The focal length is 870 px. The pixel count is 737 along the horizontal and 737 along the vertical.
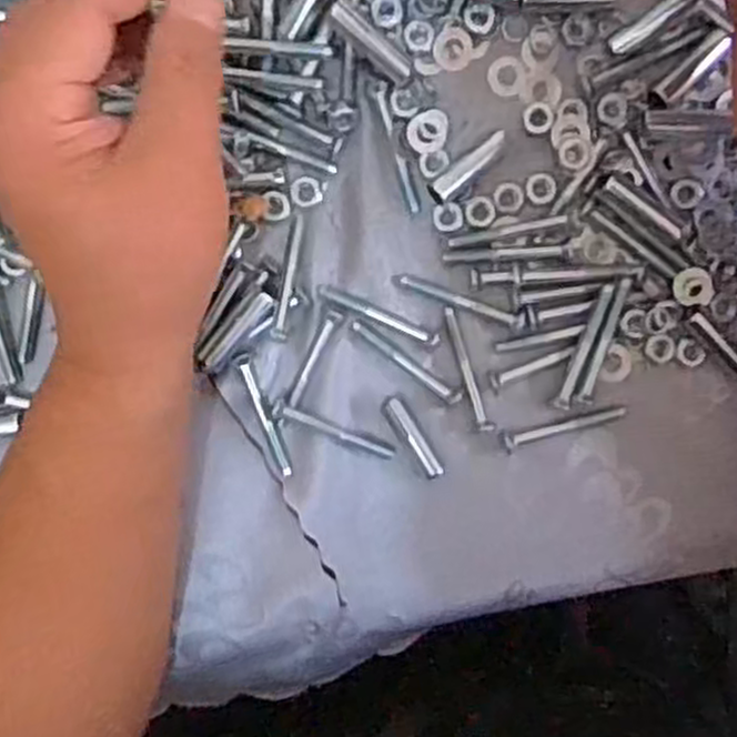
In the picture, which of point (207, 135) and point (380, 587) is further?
point (380, 587)

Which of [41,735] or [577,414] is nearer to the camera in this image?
[41,735]

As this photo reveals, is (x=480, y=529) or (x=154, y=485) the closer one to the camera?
(x=154, y=485)

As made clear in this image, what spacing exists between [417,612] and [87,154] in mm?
235

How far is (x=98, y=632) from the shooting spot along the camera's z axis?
31.9cm

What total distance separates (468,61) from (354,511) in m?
0.20

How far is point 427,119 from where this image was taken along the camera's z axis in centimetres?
37.5

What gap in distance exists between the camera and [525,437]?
38.0 cm

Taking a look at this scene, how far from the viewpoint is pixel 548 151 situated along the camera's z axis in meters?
0.38

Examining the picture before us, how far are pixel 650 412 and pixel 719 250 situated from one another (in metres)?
0.07

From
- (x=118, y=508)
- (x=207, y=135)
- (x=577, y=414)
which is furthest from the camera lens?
(x=577, y=414)

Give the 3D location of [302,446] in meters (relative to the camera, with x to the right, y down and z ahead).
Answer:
(-0.029, 0.035, 0.383)

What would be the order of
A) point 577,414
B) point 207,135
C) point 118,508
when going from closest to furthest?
point 207,135
point 118,508
point 577,414

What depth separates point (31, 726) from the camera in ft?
1.03

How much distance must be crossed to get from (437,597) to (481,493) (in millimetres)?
52

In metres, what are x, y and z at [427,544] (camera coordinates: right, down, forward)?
(0.027, 0.079, 0.385)

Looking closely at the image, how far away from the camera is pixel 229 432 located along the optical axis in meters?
0.39

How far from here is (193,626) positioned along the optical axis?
15.29 inches

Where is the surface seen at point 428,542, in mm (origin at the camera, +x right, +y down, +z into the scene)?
(27, 78, 385)

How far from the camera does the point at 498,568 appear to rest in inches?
15.17

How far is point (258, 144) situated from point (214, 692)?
0.26 m

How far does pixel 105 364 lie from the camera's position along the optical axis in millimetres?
291

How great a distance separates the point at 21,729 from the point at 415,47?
309mm
